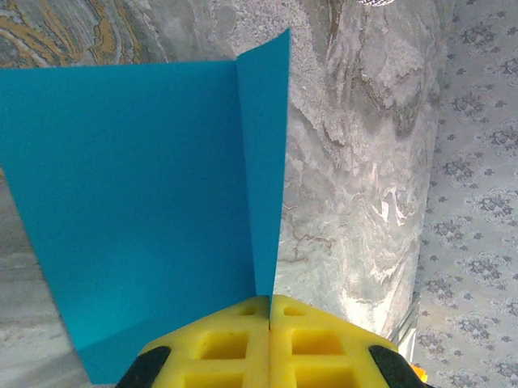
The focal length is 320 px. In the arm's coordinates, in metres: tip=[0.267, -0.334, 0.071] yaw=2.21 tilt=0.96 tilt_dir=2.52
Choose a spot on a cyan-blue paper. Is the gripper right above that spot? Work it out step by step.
Cyan-blue paper: at (144, 169)
Where the gripper would land: (162, 270)
Gap right in the picture ≈ -0.004 m
Gap up in the picture ≈ 0.039 m
Picture right, in the arm's axes = (cos(yaw), sin(yaw)) = (cos(2.21), sin(2.21)) = (-0.597, 0.803)
Picture up, in the arm's axes = (-sin(yaw), cos(yaw)) = (-0.803, -0.597)
Move = gap right × picture right + gap up × picture up = -0.004 × (-0.597, 0.803) + 0.039 × (-0.803, -0.597) = (-0.029, -0.026) m
New position = tip + move = (0.267, -0.334) + (-0.029, -0.026) = (0.238, -0.360) m
Distance to move = √((-0.029)² + (-0.026)²) = 0.039 m
Lined up (within 0.02 m)? 0.039 ≥ 0.02, so no
